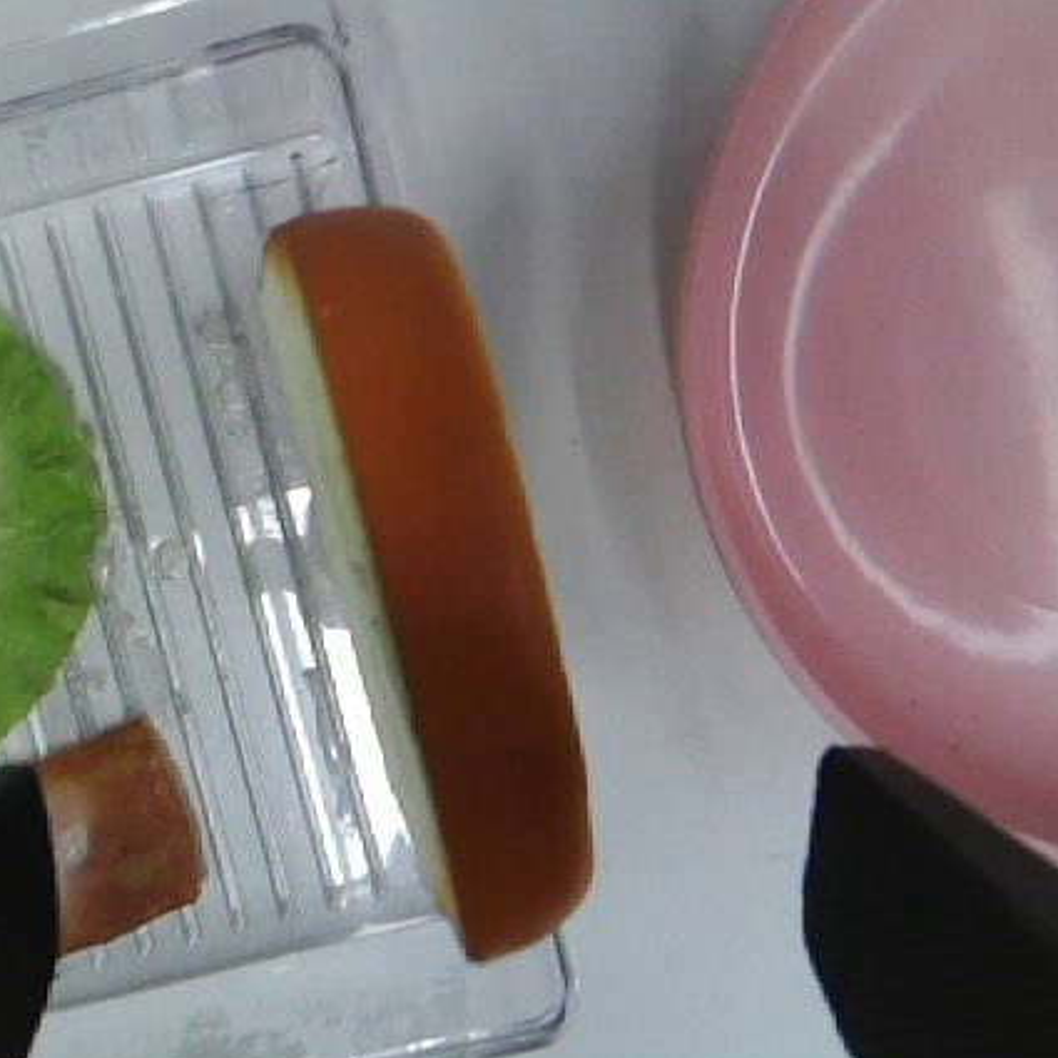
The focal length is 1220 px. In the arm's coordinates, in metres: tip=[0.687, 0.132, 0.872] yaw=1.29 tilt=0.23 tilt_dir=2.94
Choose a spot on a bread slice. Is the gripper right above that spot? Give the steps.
Bread slice: at (436, 653)
Spot straight below the gripper: (420, 805)
Offset right in the picture ≈ 0.001 m
Offset up in the picture ≈ 0.017 m
Picture right, in the arm's axes = (cos(yaw), sin(yaw)) = (cos(1.29), sin(1.29)) = (0.277, 0.961)
Picture up, in the arm's axes = (-sin(yaw), cos(yaw)) = (-0.961, 0.277)
Move = offset right · picture right + offset up · picture up = 0.001 · (0.277, 0.961) + 0.017 · (-0.961, 0.277) = (-0.016, 0.006) m
Goal = tip + move = (0.687, 0.132) + (-0.016, 0.006) = (0.671, 0.138) m
Distance to move = √((-0.016)² + 0.006²) = 0.017 m
Lined up (within 0.02 m)? 0.017 < 0.02, so yes
